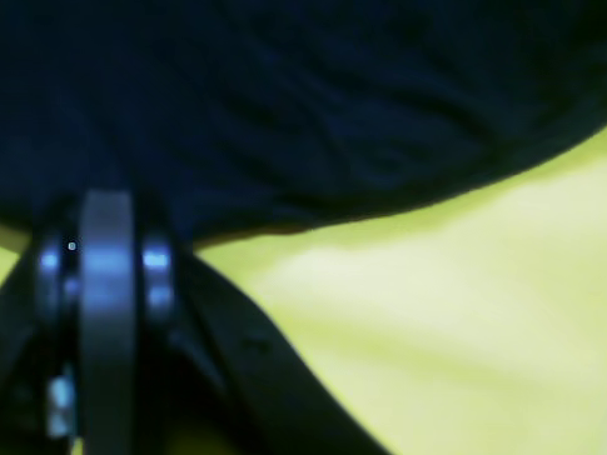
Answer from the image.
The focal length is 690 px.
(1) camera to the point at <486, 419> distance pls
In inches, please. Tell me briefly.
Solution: The camera is separated from the point at <486, 419> by 9.7 inches.
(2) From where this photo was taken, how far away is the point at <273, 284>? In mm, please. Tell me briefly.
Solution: The distance from the camera to the point at <273, 284> is 208 millimetres.
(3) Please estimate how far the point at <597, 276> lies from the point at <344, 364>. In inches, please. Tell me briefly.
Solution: From the point at <597, 276> to the point at <344, 364> it is 4.3 inches.
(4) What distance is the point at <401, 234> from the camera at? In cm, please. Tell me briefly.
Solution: From where the picture was taken, the point at <401, 234> is about 24.0 centimetres away.
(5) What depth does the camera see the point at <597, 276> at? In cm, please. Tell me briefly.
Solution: The point at <597, 276> lies at roughly 28.2 centimetres from the camera.
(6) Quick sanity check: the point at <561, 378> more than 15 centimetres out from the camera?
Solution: Yes
